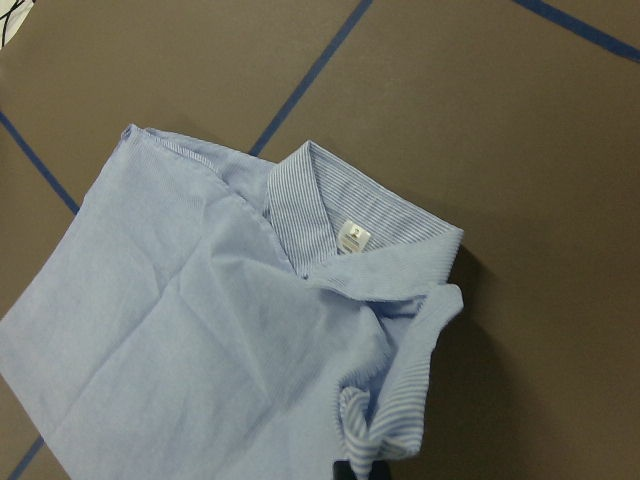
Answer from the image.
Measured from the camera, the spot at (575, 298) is 12 inches away.
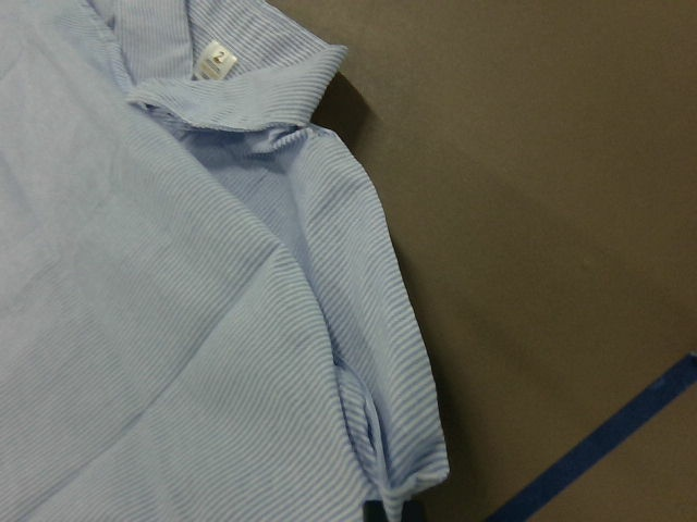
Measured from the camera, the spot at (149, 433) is 9 inches away.
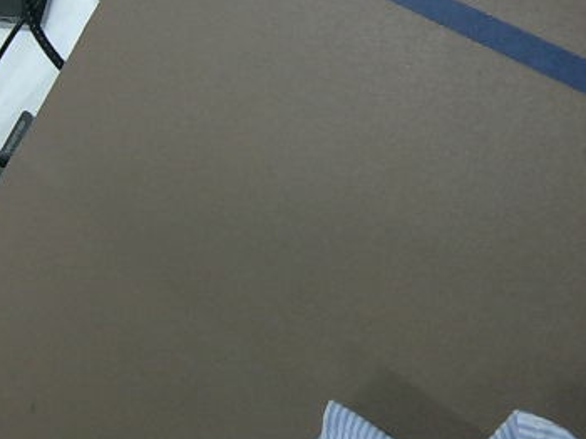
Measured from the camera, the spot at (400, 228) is 10 inches away.
